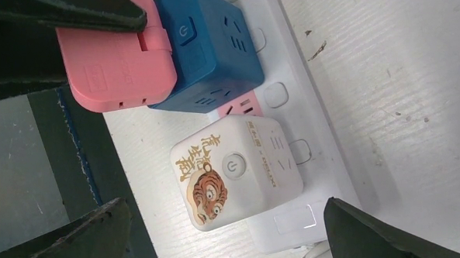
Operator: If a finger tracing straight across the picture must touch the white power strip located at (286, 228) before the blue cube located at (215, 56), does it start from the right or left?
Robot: right
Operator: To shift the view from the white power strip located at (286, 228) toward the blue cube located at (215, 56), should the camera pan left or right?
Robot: left
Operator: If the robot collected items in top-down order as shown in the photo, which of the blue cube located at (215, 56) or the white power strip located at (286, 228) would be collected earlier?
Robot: the blue cube
